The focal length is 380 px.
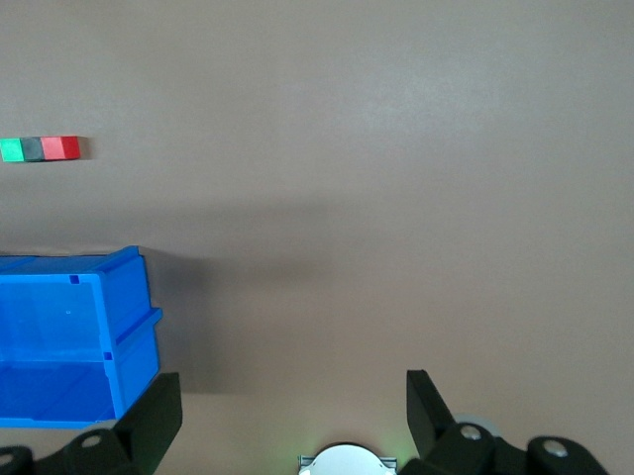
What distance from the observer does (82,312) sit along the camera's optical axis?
699mm

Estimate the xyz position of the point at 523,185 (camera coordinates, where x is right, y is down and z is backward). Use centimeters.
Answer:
(31.2, -8.2, -58.3)

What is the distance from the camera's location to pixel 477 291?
2.073 ft

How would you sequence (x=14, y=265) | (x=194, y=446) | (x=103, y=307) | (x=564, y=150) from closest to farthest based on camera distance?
1. (x=103, y=307)
2. (x=564, y=150)
3. (x=14, y=265)
4. (x=194, y=446)

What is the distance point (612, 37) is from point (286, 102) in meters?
0.461

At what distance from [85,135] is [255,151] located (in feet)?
0.929

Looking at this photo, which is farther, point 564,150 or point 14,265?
point 14,265

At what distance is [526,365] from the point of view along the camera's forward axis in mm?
658

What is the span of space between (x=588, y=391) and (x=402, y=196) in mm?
477

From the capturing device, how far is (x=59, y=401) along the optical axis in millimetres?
623

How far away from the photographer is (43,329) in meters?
0.716

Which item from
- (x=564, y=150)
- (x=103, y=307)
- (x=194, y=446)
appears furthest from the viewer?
(x=194, y=446)

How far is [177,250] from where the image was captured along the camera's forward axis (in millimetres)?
660

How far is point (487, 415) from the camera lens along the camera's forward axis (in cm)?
68.9

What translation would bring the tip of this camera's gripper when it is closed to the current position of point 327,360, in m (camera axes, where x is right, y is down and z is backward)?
(0.025, 0.160, -0.526)

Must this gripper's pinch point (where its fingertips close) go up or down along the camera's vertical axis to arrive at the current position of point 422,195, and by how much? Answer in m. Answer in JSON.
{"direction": "up", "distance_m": 0.128}

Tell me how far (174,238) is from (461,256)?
0.479 metres

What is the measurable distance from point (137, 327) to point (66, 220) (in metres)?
0.234

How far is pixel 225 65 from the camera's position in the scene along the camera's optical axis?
575mm

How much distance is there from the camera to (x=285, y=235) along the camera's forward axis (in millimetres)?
636

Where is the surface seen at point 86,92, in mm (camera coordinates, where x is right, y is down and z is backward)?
(-370, -233, -604)

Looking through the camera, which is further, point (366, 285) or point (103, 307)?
point (366, 285)

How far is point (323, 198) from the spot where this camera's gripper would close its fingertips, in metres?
0.469

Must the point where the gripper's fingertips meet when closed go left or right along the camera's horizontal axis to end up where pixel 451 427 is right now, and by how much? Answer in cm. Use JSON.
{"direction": "right", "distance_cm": 4.9}

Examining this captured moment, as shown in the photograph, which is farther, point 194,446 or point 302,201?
point 194,446

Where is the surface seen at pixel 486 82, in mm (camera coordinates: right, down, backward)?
(242, -227, -550)
